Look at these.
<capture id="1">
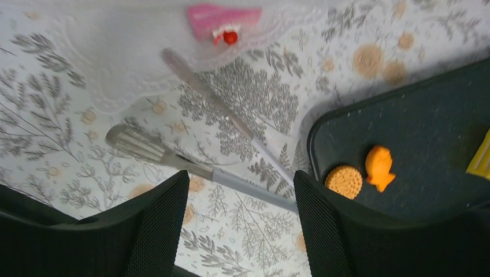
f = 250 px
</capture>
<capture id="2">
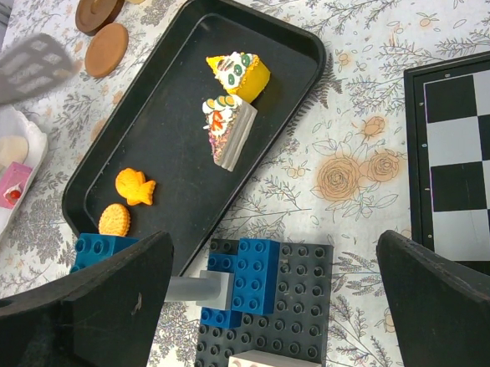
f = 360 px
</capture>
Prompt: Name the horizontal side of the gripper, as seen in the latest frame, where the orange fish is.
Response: Left.

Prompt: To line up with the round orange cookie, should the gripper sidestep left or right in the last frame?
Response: Left.

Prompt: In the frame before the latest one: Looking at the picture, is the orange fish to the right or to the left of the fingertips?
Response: Right.

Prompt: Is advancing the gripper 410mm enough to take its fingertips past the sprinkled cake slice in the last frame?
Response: Yes.

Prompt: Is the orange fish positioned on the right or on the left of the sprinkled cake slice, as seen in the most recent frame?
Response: Left.

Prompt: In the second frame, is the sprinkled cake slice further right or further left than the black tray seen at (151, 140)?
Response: Right.

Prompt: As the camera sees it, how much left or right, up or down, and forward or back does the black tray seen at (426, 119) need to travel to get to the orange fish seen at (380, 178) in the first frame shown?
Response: Left 68mm / down 76mm / back 13mm.

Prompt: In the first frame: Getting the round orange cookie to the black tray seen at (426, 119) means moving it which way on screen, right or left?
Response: Right.

